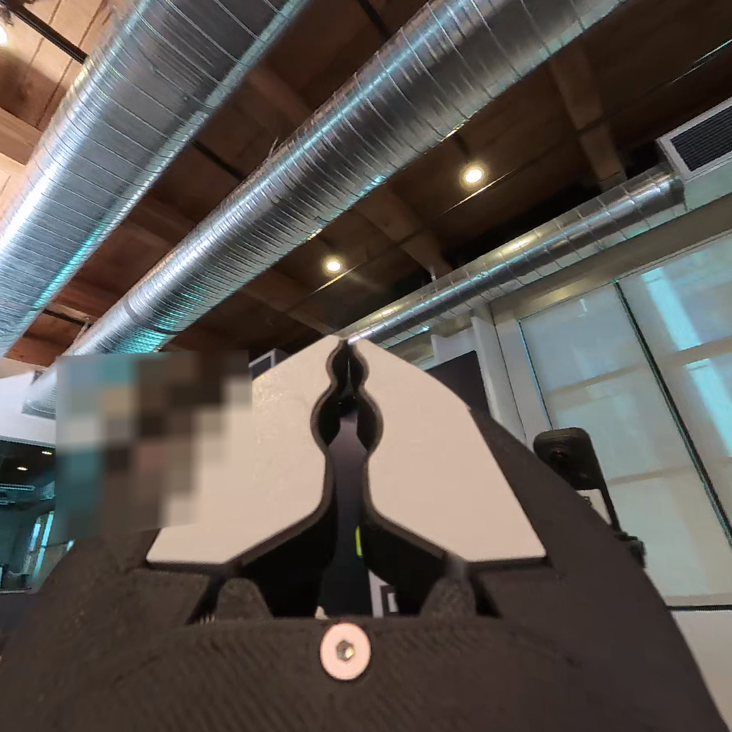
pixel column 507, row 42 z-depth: 153 centimetres
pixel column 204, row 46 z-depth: 154 centimetres
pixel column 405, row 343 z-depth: 386 centimetres
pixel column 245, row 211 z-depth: 216 centimetres
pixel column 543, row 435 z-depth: 37 centimetres
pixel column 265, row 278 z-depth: 340 centimetres
